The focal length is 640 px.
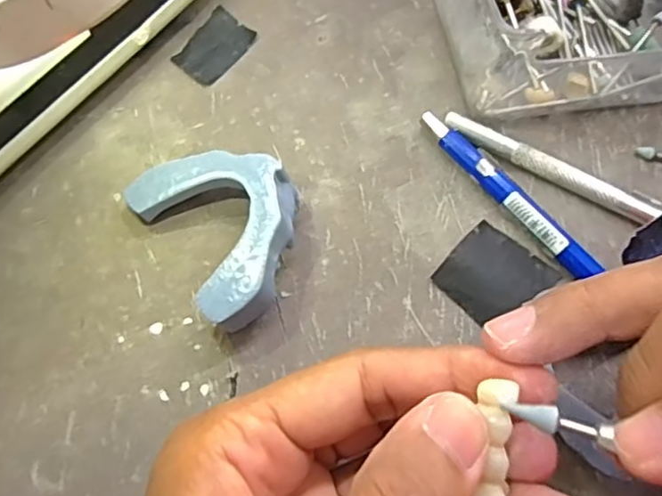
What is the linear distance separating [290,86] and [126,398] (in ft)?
0.42

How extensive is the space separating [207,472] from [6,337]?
103 millimetres

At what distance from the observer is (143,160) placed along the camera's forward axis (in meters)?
0.24

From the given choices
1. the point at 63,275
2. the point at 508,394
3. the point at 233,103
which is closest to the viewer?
the point at 508,394

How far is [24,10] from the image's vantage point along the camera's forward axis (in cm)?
11.5

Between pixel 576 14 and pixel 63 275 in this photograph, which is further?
pixel 576 14

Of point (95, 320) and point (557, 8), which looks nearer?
point (95, 320)

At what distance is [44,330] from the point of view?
213 mm

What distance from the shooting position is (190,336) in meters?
0.21

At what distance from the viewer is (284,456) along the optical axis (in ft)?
0.51

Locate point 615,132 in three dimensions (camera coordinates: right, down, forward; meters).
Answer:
(0.110, -0.046, 0.247)

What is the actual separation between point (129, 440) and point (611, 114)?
0.21 meters

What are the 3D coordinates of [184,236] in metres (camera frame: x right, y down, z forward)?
(-0.052, -0.005, 0.227)

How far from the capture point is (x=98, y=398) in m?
0.21

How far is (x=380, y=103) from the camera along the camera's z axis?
248 mm

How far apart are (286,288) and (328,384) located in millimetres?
67

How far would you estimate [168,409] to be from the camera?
0.21 m

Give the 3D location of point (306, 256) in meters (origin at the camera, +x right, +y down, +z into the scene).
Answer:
(-0.009, 0.002, 0.226)

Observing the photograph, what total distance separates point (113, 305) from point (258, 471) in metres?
0.09

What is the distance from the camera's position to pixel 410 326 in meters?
0.22

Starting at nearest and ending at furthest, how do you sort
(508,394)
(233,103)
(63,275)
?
(508,394)
(63,275)
(233,103)

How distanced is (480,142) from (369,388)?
117 millimetres

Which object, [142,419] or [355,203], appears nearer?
[142,419]
